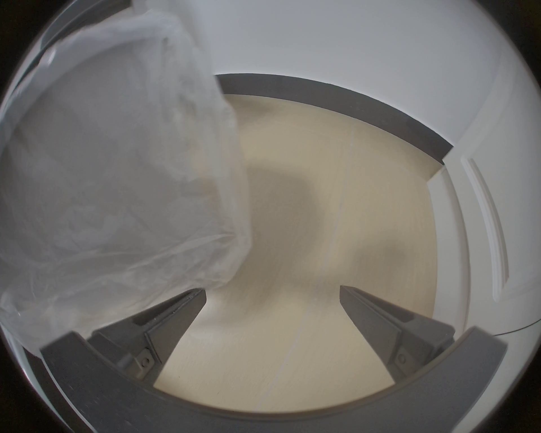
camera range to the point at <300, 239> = 9.0 inches.
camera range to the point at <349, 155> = 12.7 inches.
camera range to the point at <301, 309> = 7.0 inches.
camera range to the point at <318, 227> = 9.3 inches.
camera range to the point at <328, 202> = 10.2 inches.
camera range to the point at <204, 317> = 6.8 inches.
